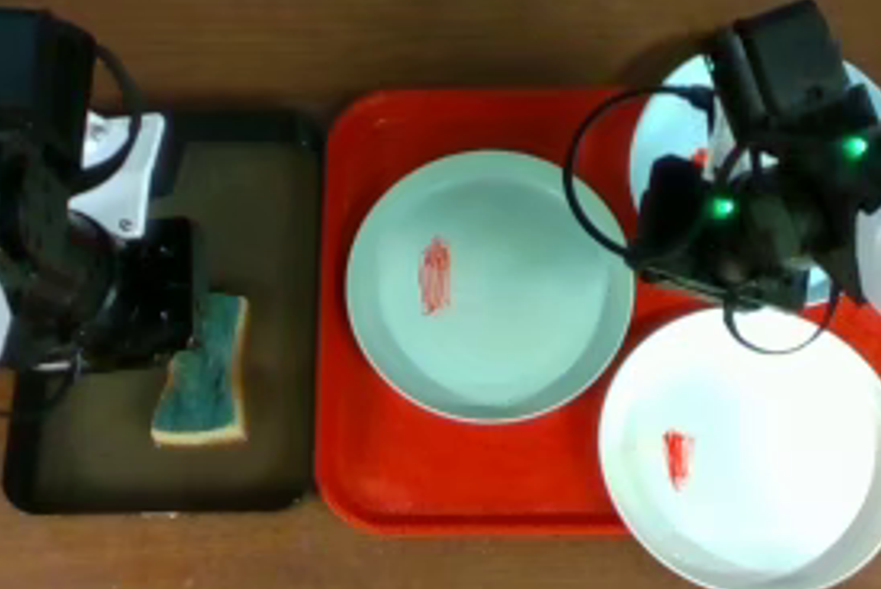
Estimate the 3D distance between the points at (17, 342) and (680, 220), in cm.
34.4
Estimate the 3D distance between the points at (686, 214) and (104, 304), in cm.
31.2
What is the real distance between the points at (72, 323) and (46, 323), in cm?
1.3
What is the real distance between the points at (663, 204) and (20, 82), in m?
0.35
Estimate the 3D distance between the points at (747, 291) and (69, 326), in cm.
35.9
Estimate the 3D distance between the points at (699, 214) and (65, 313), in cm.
33.3
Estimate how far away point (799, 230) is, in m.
0.63
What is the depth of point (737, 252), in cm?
75.5
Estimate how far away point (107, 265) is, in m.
0.66
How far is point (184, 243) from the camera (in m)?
0.69
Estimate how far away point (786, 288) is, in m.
0.81
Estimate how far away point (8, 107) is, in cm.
59.0
